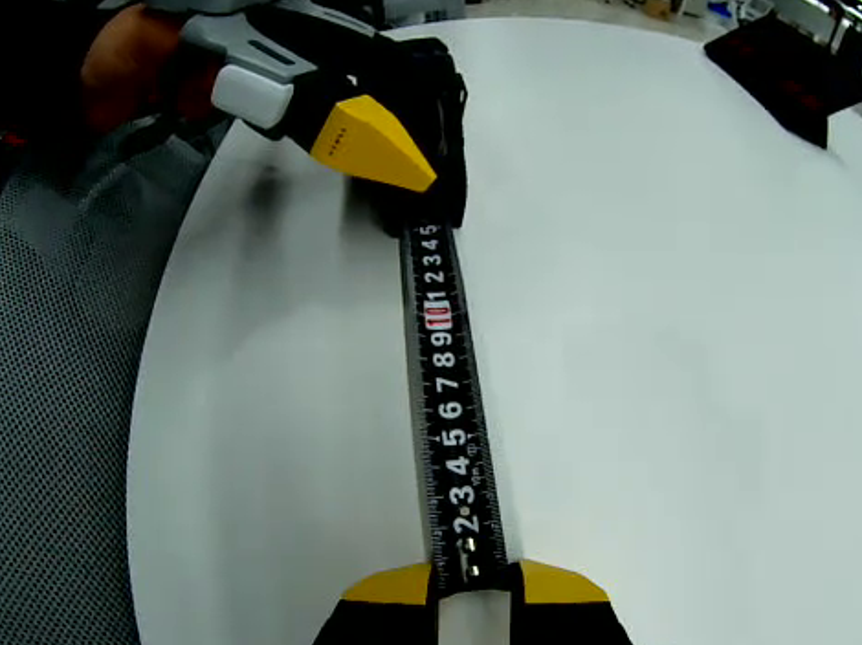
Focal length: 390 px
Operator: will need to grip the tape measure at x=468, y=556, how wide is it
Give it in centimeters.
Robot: Approx. 2.4 centimeters
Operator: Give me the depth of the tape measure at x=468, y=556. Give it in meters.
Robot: Approx. 0.107 meters
